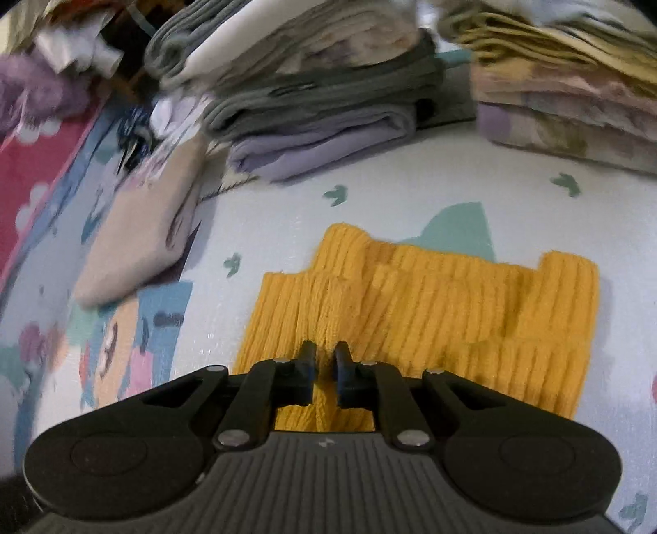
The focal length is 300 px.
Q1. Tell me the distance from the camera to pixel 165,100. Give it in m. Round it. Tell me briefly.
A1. The camera depth at pixel 165,100 is 0.74 meters.

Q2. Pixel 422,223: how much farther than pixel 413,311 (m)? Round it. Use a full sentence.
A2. Pixel 422,223 is more remote from the camera than pixel 413,311 by 0.04 meters.

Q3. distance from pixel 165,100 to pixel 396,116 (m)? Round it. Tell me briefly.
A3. The Euclidean distance from pixel 165,100 to pixel 396,116 measures 0.84 meters.

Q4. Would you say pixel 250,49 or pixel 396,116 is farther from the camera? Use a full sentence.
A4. Of the two, pixel 250,49 and pixel 396,116, the farther is pixel 396,116.

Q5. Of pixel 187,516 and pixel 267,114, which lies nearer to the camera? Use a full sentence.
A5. When pixel 187,516 and pixel 267,114 are compared by distance to the camera, the closer is pixel 187,516.

